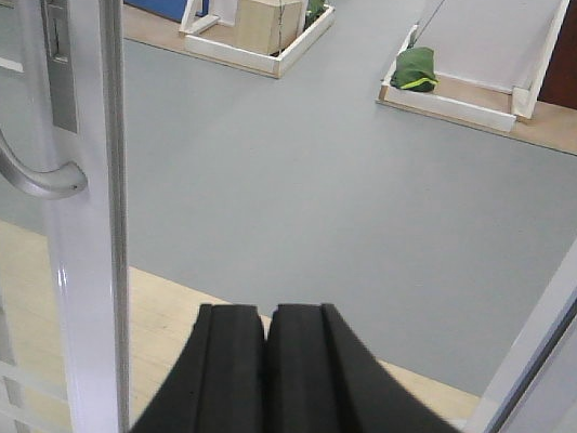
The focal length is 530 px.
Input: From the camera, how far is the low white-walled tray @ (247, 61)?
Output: Around 2.71 meters
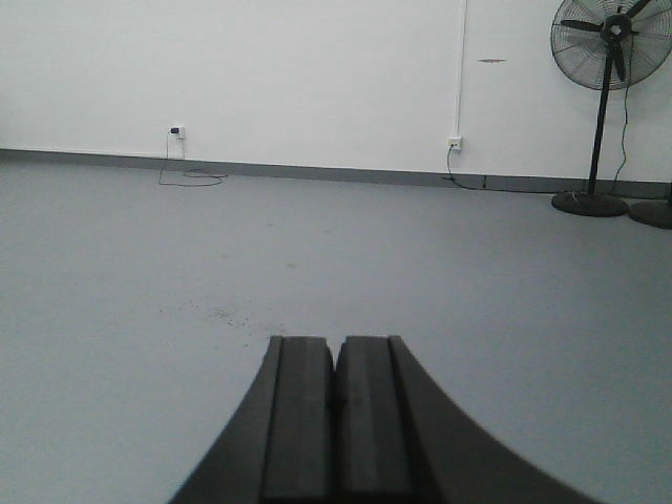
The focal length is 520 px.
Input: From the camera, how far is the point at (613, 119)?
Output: Around 3.05 meters
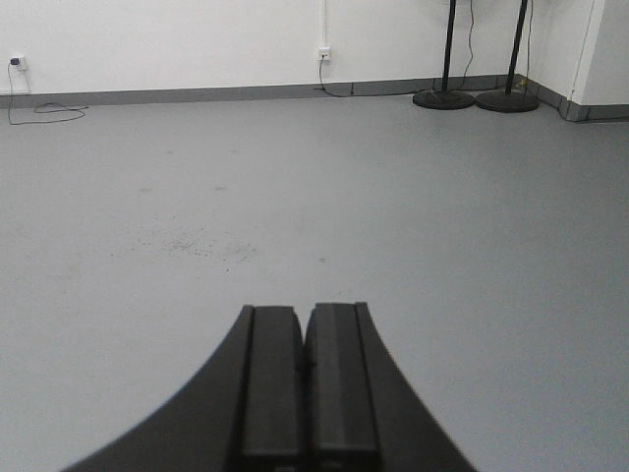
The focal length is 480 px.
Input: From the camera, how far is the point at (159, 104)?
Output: Around 3.36 meters
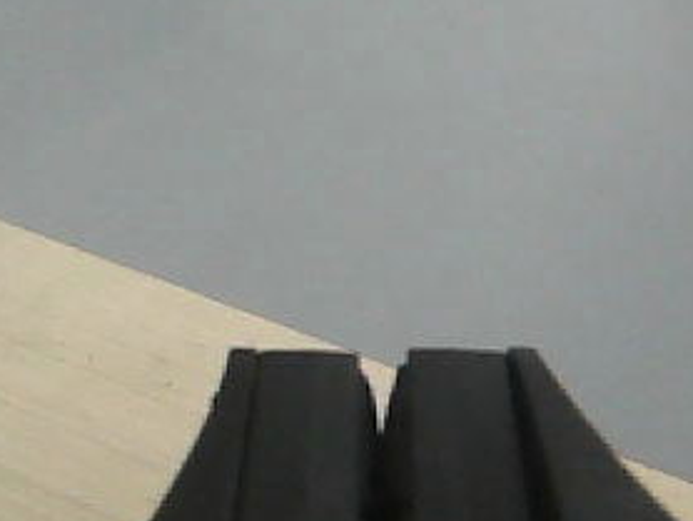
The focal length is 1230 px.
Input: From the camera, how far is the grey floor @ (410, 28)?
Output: Around 2.11 meters
